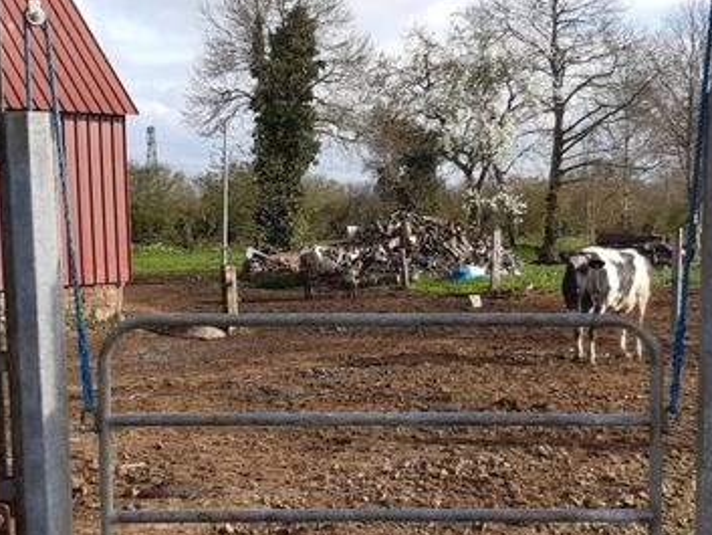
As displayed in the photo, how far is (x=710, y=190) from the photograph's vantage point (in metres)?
3.07

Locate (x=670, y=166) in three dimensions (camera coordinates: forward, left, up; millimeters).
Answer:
(35969, -10353, 3302)

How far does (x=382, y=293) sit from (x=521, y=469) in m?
17.4

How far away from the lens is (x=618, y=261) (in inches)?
588

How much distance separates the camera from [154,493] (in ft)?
20.1

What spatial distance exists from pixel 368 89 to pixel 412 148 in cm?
383

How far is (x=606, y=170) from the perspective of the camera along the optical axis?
35246mm

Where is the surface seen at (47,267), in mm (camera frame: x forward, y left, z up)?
(2956, 868, 0)

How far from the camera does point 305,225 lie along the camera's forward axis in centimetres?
3578

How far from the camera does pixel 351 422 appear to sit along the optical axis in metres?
3.33

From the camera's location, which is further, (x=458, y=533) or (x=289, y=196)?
(x=289, y=196)

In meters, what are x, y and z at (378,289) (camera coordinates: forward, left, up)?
(25.52, -0.52, -0.54)

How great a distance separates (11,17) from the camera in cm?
1673

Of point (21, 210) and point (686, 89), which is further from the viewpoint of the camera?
point (686, 89)

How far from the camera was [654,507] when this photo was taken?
3.20 metres

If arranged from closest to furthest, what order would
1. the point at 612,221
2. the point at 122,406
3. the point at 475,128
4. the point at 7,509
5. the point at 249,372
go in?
the point at 7,509
the point at 122,406
the point at 249,372
the point at 475,128
the point at 612,221

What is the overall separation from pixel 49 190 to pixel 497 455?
5022 millimetres

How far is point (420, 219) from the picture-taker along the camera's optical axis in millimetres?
29158

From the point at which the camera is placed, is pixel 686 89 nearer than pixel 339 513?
No

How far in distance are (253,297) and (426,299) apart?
4594 millimetres

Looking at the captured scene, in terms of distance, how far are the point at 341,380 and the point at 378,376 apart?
1.34ft

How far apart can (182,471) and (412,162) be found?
28296mm

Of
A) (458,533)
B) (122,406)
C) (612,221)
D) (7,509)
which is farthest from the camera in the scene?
(612,221)
